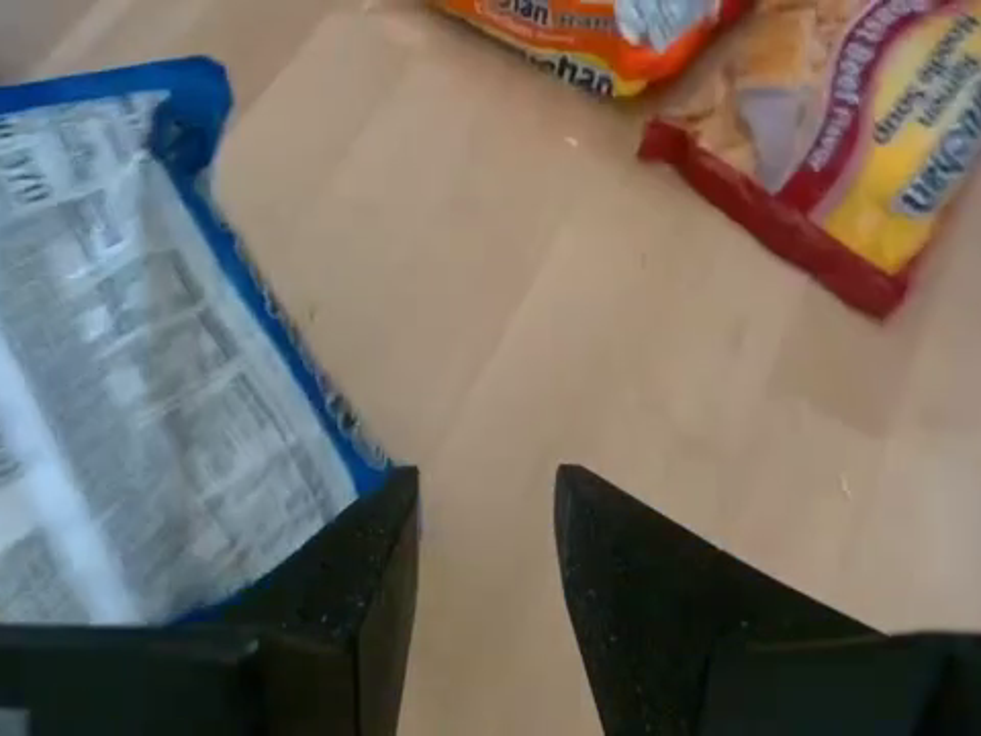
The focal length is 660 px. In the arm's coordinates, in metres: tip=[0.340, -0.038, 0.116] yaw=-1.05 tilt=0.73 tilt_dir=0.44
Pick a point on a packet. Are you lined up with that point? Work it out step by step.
Packet: pixel (828, 140)
Spot straight below the gripper: (429, 569)
Offset right in the image ≈ 0.149 m
Offset up in the image ≈ 0.151 m
Image right, in the arm's axes = (cos(yaw), sin(yaw)) = (cos(-1.05), sin(-1.05)) = (0.498, -0.867)
Image up, in the arm's axes = (-sin(yaw), cos(yaw)) = (0.867, 0.498)
Move = offset right × image right + offset up × image up = 0.149 × (0.498, -0.867) + 0.151 × (0.867, 0.498) = (0.205, -0.054) m
New position = tip + move = (0.340, -0.038) + (0.205, -0.054) = (0.545, -0.092) m
Length of the move = √(0.205² + (-0.054)²) = 0.212 m
Lined up (within 0.02 m)? 0.212 ≥ 0.02, so no
